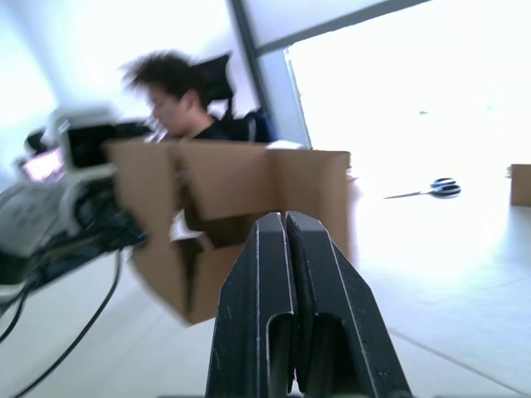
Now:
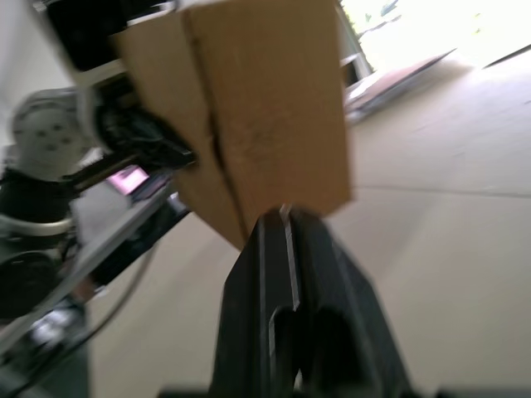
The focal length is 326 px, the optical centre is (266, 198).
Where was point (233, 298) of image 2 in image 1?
on the gripper
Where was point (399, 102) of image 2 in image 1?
hidden
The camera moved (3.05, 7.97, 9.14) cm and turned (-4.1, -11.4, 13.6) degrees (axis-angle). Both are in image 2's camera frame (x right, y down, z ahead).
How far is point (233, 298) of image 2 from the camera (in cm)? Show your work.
Match in image 1: it moves with the camera, so can't triangulate
Estimated depth ≈ 6.4 cm
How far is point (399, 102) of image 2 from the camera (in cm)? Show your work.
Match in image 1: hidden, so can't triangulate
Estimated depth ≈ 52.8 cm
